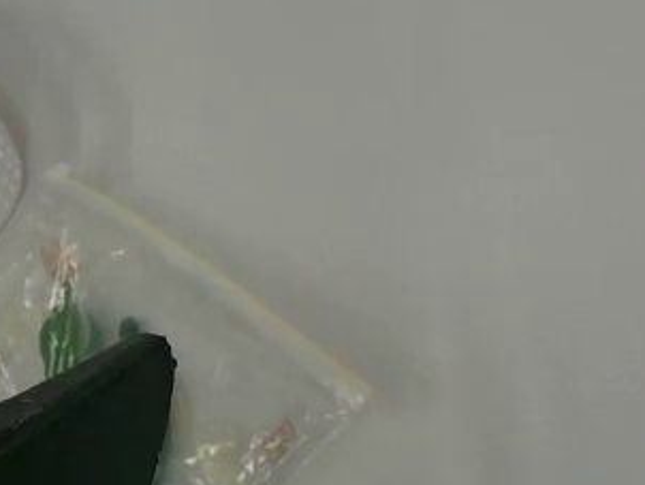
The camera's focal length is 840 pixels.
Find the bag and give the pixel. Answer 'null' if you can't see it. -> column 212, row 421
